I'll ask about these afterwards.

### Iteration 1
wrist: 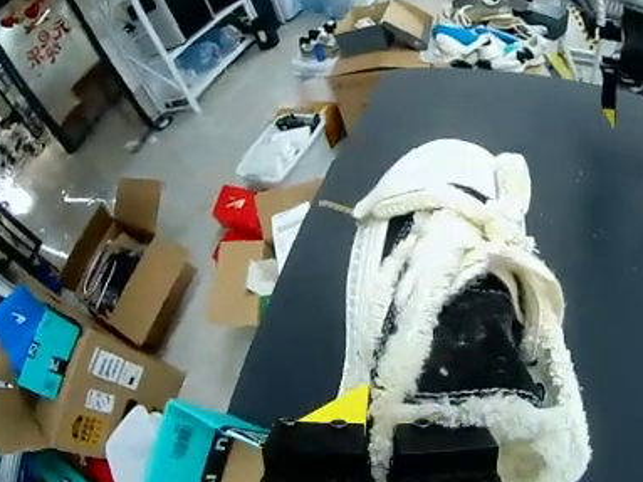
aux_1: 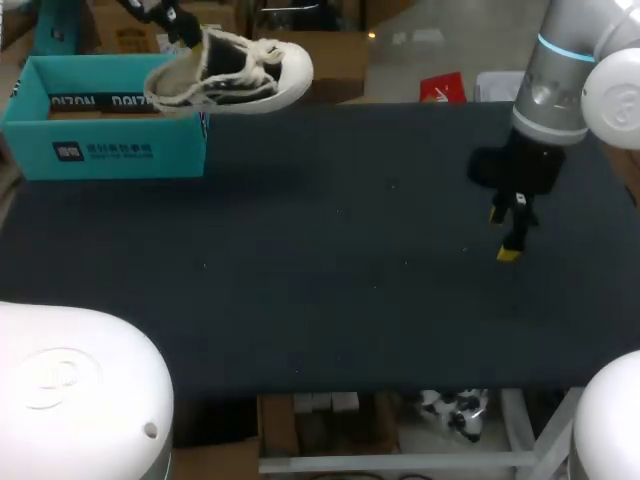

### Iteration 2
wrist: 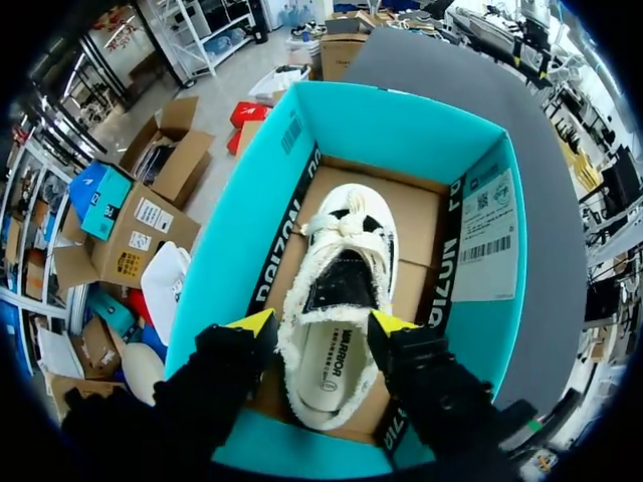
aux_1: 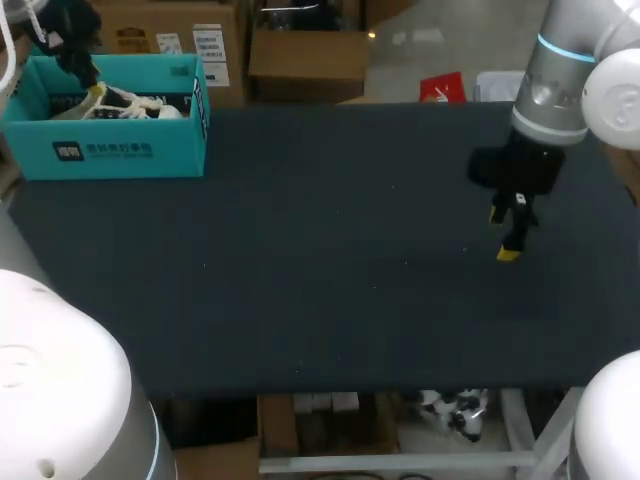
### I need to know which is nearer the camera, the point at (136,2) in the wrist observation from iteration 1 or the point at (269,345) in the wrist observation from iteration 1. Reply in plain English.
Looks like the point at (269,345) in the wrist observation from iteration 1.

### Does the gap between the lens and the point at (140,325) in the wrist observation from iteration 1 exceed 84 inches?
No

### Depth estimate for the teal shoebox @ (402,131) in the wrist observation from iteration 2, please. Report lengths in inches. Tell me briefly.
Somewhere near 7.3 inches.

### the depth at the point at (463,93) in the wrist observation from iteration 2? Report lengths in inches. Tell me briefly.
13.6 inches from the camera.

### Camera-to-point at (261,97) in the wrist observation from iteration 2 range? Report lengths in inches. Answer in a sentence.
It's about 44.7 inches away.

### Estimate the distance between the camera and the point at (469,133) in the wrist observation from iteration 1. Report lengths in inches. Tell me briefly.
Maybe 23.5 inches.

